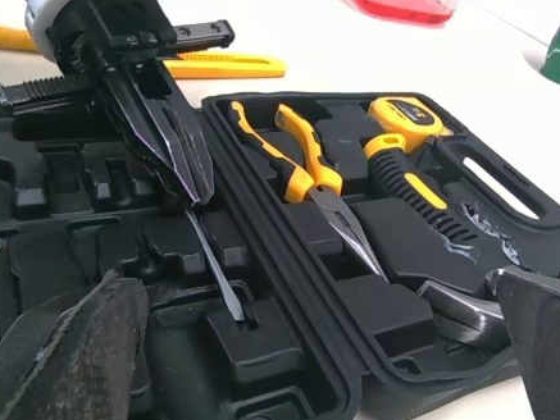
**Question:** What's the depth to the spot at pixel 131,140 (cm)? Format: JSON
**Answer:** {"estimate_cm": 22.7}

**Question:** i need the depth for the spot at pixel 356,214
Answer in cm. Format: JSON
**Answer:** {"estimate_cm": 26.3}

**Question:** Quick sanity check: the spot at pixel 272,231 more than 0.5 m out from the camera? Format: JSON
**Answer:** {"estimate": false}

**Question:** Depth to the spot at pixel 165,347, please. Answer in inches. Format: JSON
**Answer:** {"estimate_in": 7.6}

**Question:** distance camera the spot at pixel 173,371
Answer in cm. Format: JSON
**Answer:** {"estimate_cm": 18.5}

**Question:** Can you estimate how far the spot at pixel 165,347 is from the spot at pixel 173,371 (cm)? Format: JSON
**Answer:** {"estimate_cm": 1.1}

